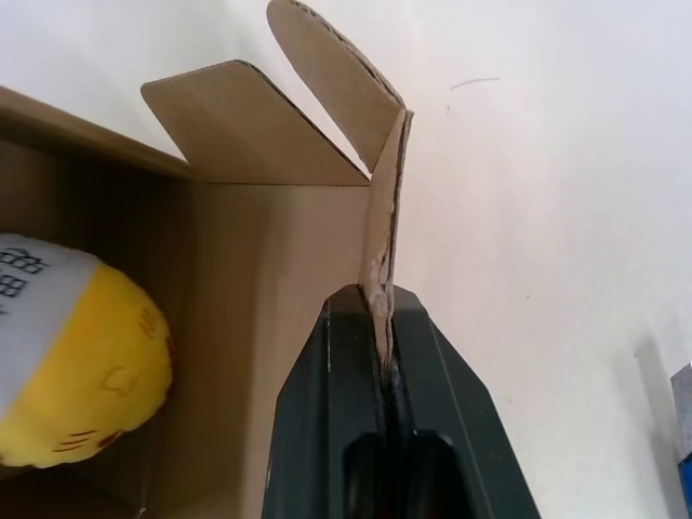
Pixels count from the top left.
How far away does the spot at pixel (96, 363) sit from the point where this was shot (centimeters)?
11.6 centimeters
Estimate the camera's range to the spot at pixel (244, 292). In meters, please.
0.138 meters
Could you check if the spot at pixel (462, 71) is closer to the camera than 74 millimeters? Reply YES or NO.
NO
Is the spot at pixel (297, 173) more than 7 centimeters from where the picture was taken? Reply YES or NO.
YES
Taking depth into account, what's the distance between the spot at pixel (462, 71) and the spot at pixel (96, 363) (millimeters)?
173 millimeters
